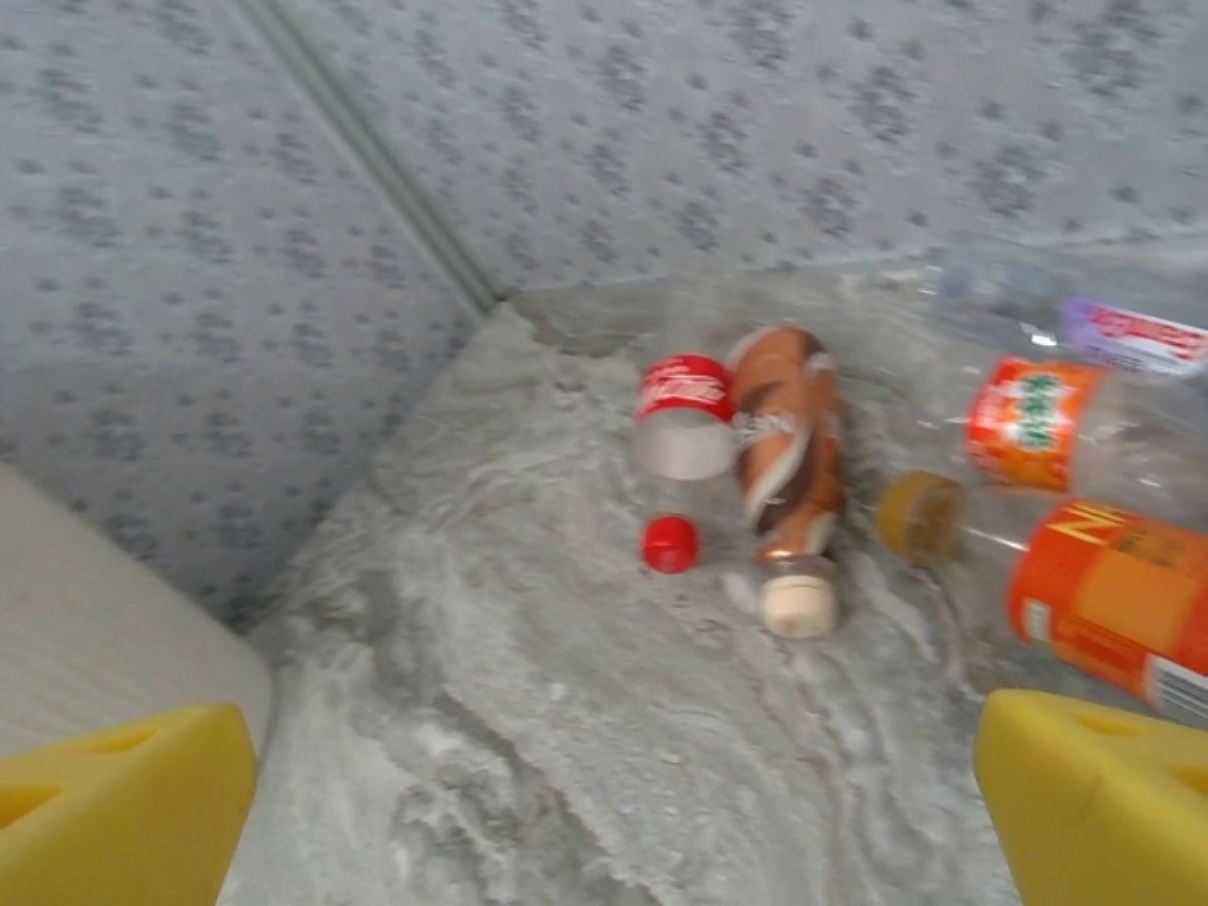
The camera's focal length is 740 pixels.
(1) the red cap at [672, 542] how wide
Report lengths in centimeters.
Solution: 2.9 cm
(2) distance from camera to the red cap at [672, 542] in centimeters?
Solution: 37.2 cm
